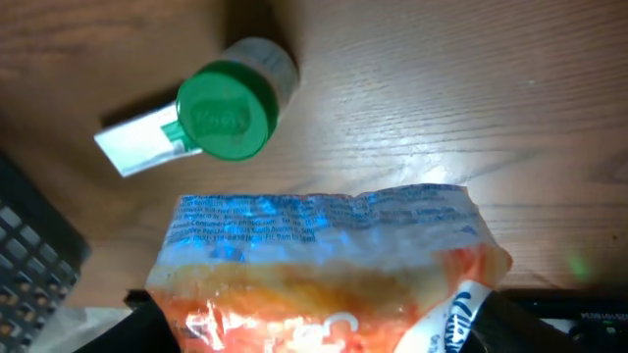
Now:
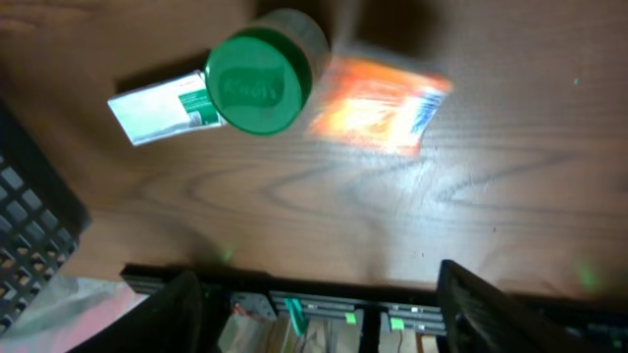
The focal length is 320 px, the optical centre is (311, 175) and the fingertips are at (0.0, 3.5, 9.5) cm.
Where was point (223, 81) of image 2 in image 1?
[194, 113]
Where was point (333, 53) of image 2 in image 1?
[301, 74]
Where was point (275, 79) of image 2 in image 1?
[241, 108]
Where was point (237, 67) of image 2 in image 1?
[205, 99]
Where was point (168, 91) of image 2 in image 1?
[149, 123]
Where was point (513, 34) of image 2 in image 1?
[467, 43]
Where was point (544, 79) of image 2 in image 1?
[502, 83]
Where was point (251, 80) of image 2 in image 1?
[219, 111]
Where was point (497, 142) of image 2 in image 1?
[468, 145]
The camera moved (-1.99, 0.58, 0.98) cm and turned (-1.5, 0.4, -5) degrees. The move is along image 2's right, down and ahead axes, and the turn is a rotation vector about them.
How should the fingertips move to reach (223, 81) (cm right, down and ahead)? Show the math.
Match in image 1: (194, 113)
Lens distortion: small
Without the rotation = (194, 113) rotated by (1.5, -0.4, 5) degrees = (197, 94)
Parallax in x = 197 - 223 = -26 px
Pixels from centre = 197 - 311 = -114 px
Depth = (focal length * move right - pixels from centre * move ahead) / parallax = (320 * (-1.99) - (-114) * 0.98) / (-26) = (-636.8 - (-111.72)) / (-26) = -525.08 / (-26) = 20.2 cm
Right of the camera = (x - centre x) * depth / focal length = (223 - 311) * 20.2 / 320 = -5.6 cm
Down from the camera = (y - centre y) * depth / focal length = (81 - 175) * 20.2 / 320 = -5.9 cm
Offset = (right, down, depth) - fingertips = (-5.6, -5.9, 20.2) - (0.0, 3.5, 9.5) = (-5.6, -9.4, 10.7) cm
Between the fingers? no
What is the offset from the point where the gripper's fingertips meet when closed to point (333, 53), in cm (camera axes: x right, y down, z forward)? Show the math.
Match in image 1: (301, 74)
Lens distortion: small
Without the rotation = (301, 74) rotated by (1.5, -0.4, 5) degrees = (308, 64)
Parallax in x = 308 - 333 = -25 px
Pixels from centre = 308 - 311 = -3 px
Depth = (focal length * move right - pixels from centre * move ahead) / parallax = (320 * (-1.99) - (-3) * 0.98) / (-25) = (-636.8 - (-2.94)) / (-25) = -633.86 / (-25) = 25.4 cm
Right of the camera = (x - centre x) * depth / focal length = (333 - 311) * 25.4 / 320 = 1.7 cm
Down from the camera = (y - centre y) * depth / focal length = (53 - 175) * 25.4 / 320 = -9.7 cm
Offset = (right, down, depth) - fingertips = (1.7, -9.7, 25.4) - (0.0, 3.5, 9.5) = (1.7, -13.2, 15.9) cm
Between the fingers? no
